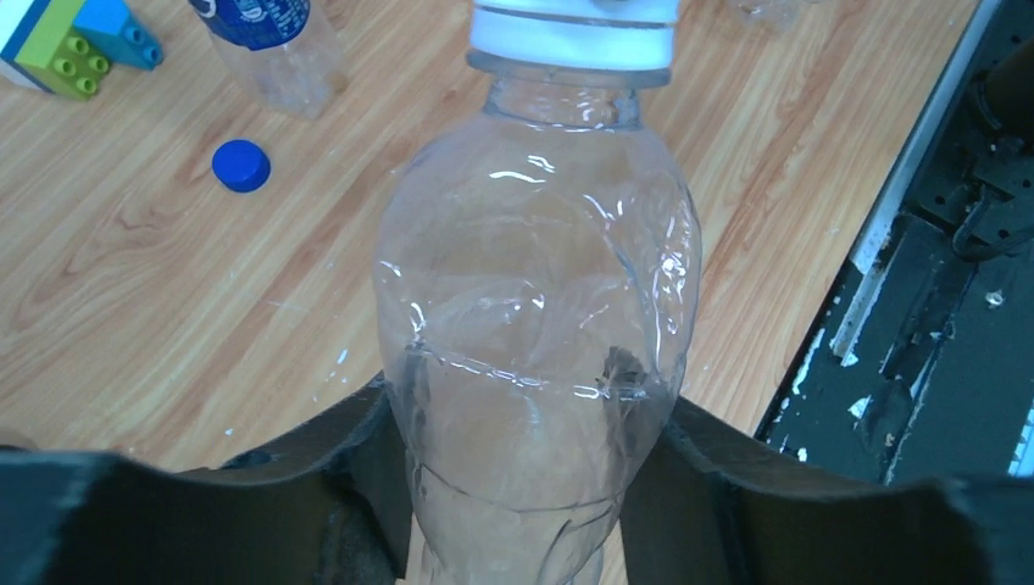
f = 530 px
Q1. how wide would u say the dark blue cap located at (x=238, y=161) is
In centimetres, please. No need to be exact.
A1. 3 centimetres

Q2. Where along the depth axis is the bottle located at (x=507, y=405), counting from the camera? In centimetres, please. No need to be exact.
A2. 9 centimetres

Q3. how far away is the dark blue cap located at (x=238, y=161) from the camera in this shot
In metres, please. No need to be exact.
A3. 0.31 metres

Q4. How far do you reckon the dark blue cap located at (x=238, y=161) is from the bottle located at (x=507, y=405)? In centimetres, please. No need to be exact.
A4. 29 centimetres

